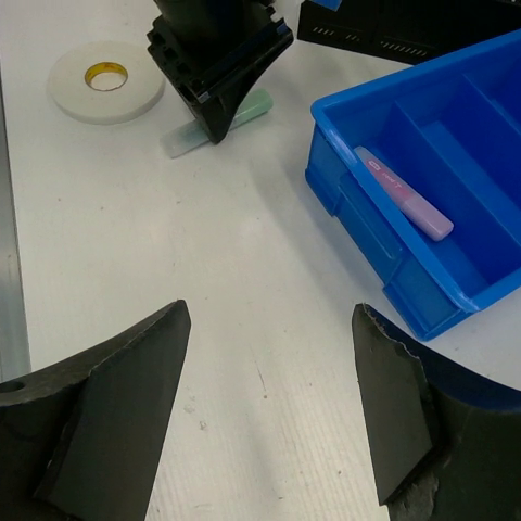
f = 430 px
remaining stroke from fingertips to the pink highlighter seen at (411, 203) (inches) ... 7.7
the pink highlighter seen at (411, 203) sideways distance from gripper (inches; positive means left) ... -4.5
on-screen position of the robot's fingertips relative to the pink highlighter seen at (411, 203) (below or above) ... below
